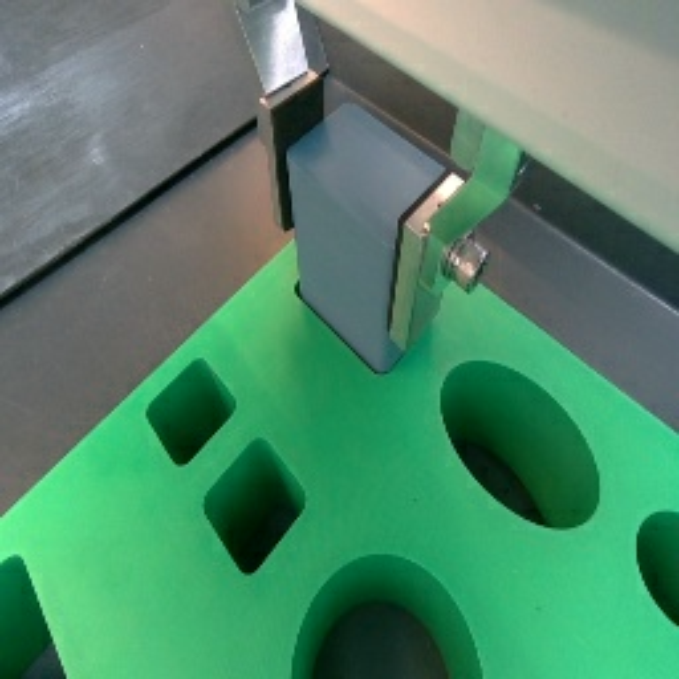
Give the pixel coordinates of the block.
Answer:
[348, 218]
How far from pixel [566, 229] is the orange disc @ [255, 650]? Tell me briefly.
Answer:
There isn't an orange disc in this view.
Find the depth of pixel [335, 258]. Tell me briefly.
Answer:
Close to 14.2 cm.
